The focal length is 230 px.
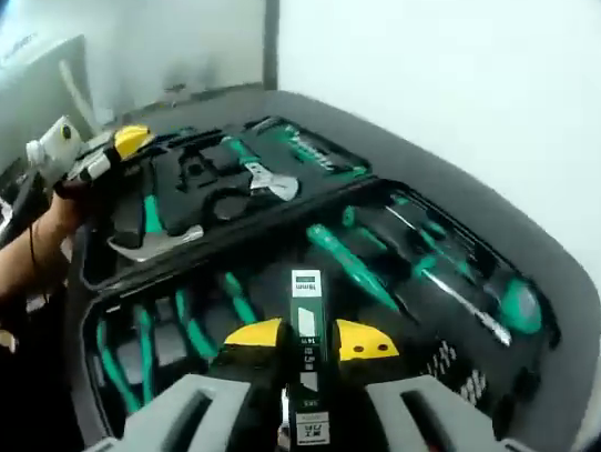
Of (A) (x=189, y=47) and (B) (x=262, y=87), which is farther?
(B) (x=262, y=87)

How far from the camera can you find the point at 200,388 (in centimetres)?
5.5

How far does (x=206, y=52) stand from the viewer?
69.1 cm

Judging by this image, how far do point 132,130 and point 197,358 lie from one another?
0.962 ft

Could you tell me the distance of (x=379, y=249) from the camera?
20.2cm

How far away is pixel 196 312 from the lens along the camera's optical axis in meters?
0.15

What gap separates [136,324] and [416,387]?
0.602ft

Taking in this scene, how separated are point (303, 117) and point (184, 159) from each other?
1.063 ft

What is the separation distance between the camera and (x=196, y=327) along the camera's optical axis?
0.14m

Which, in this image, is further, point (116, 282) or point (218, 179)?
point (218, 179)

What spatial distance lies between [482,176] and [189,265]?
20.55 inches

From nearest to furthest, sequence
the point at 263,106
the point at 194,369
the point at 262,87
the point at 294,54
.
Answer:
the point at 194,369, the point at 263,106, the point at 294,54, the point at 262,87

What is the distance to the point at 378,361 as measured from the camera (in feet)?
0.23

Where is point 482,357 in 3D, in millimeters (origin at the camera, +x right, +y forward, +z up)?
(136, 116, -103)

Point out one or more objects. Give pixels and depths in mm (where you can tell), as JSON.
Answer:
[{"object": "white label", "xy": [306, 294]}, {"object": "open black toolbox", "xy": [343, 153], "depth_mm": 336}, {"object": "grey table", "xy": [493, 202], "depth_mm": 303}, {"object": "hammer", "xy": [150, 239], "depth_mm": 199}, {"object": "adjustable wrench", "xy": [263, 179], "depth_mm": 274}, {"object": "green-handled pliers", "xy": [199, 331], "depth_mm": 142}]

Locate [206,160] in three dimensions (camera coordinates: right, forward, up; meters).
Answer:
(-0.135, 0.309, 0.092)

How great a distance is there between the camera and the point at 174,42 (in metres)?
0.60

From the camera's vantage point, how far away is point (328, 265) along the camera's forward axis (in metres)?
0.19
